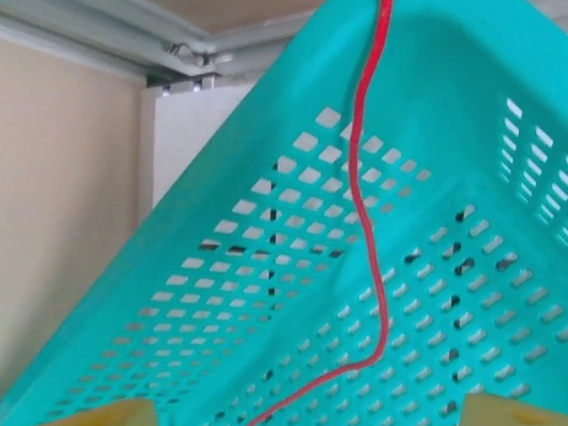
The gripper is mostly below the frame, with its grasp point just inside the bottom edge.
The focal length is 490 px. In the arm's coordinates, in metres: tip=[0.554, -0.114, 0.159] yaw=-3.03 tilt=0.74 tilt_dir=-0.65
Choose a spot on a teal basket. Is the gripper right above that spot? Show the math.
Teal basket: pixel (545, 252)
Where the gripper would land: (484, 324)
Gap right in the picture ≈ 0.026 m
Gap up in the picture ≈ 0.031 m
Picture right, in the arm's axes = (cos(yaw), sin(yaw)) = (cos(-3.03), sin(-3.03)) = (-0.994, -0.111)
Picture up, in the arm's axes = (-sin(yaw), cos(yaw)) = (0.111, -0.994)
Move = gap right · picture right + gap up · picture up = 0.026 · (-0.994, -0.111) + 0.031 · (0.111, -0.994) = (-0.022, -0.034) m
Target = tip + move = (0.554, -0.114) + (-0.022, -0.034) = (0.532, -0.148) m
Length of the move = √((-0.022)² + (-0.034)²) = 0.040 m
Lined up (within 0.02 m)? 0.040 ≥ 0.02, so no
